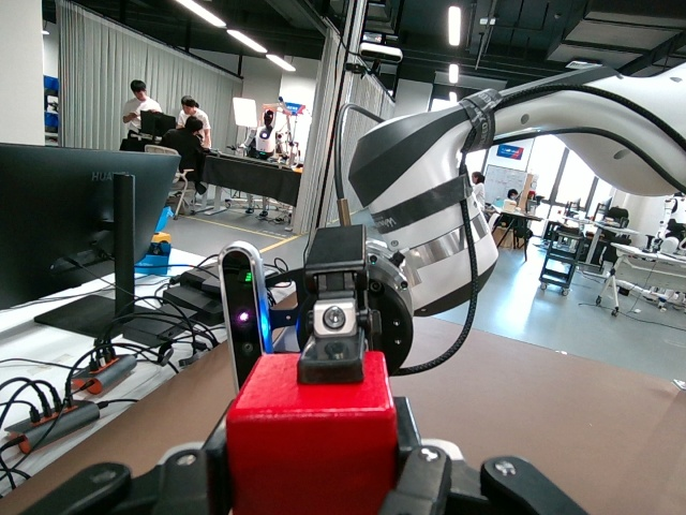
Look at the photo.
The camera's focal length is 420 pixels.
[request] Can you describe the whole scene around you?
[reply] I'm in a large indoor workspace with a brown tabletop in front of me, a red block near my jaws and a white and black robot arm beyond it. To the left is a white desk with a monitor, power strips and many tangled cables. In the background, several people are gathered around tables, with long grey curtains and bright ceiling lights.
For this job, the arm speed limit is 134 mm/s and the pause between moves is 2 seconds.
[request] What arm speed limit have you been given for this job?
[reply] The arm speed limit for this job is 134 mm/s.
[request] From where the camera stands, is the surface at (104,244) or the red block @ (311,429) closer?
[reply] the red block @ (311,429)
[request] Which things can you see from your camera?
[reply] I can see a red block, a robot arm, a monitor, power strips, cables, tables, curtains and some people.
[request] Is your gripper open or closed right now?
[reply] My gripper looks closed around the object between its jaws.
